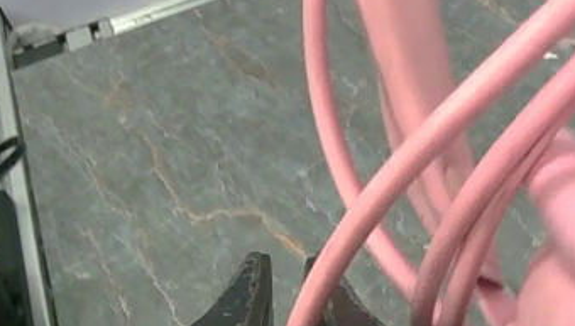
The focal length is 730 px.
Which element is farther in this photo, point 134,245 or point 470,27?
point 470,27

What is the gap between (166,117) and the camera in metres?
0.547

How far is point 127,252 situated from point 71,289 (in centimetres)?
4.2

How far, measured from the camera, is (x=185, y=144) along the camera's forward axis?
20.77 inches

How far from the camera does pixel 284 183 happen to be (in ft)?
1.623

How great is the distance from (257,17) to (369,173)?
18.3cm

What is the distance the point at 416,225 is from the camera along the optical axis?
459 millimetres

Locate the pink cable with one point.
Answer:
(377, 198)

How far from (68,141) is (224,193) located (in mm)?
135

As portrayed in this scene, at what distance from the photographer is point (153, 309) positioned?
17.79 inches

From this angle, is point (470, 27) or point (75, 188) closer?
point (75, 188)

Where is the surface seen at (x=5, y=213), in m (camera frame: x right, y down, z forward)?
(-0.192, 0.035, 0.501)

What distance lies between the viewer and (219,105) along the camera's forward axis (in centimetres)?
54.6

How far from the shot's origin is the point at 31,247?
1.610ft

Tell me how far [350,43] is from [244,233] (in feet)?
0.599

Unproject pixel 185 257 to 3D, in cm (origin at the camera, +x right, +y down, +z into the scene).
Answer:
(-6.6, 6.1, 47.1)

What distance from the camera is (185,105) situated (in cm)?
55.2
